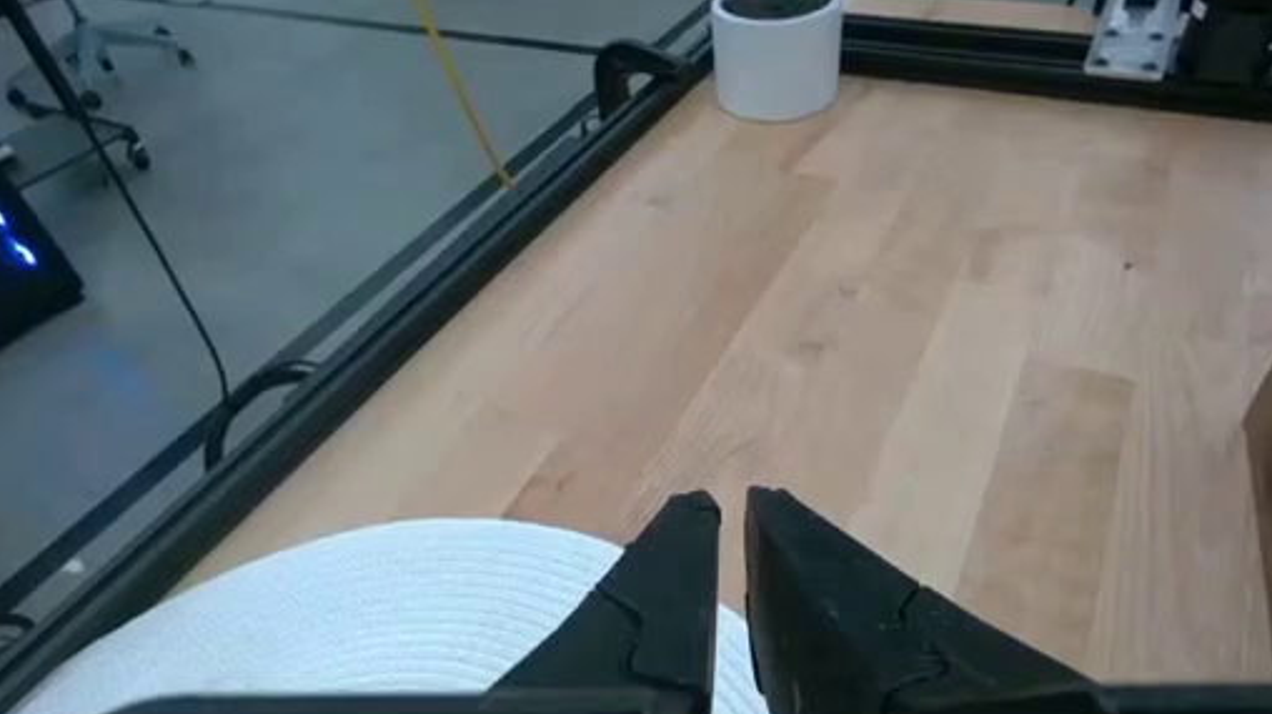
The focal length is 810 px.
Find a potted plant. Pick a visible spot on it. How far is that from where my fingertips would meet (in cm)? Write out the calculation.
Where the fingertips would meet: at (720, 511), depth ≈ 11.0 cm
Potted plant: at (779, 8), depth ≈ 58.1 cm
Ahead = object depth - fingertip depth = 58.1 - 11.0 = 47.1 cm
Right of the fingertips ≈ 8.7 cm
Down from the fingertips ≈ -27.8 cm
Distance = √(ahead² + right² + down²) = √(47.1² + 8.7² + (-27.8)²) = 55.4 cm
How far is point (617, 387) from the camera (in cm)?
41.5
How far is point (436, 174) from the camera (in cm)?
244.6
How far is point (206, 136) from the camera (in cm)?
282.4
